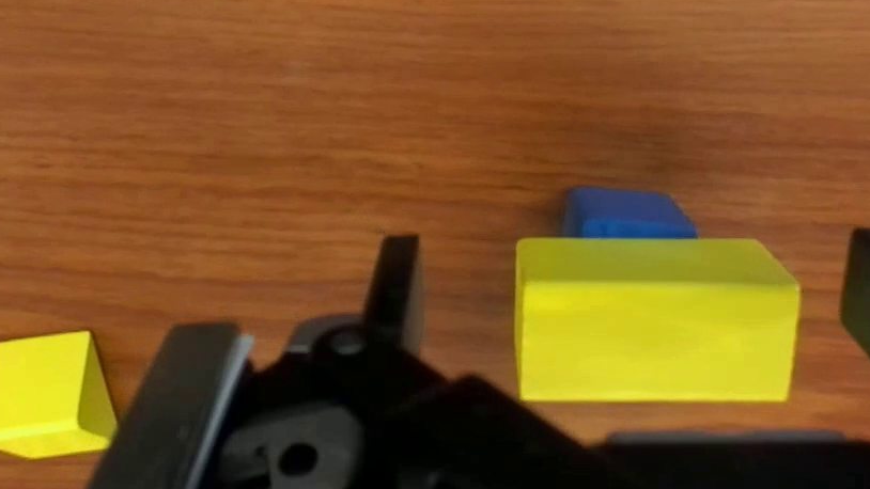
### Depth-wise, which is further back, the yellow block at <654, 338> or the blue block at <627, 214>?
The blue block

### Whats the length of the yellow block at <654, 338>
Roughly 2.2in

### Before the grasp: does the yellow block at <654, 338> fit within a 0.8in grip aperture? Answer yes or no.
No

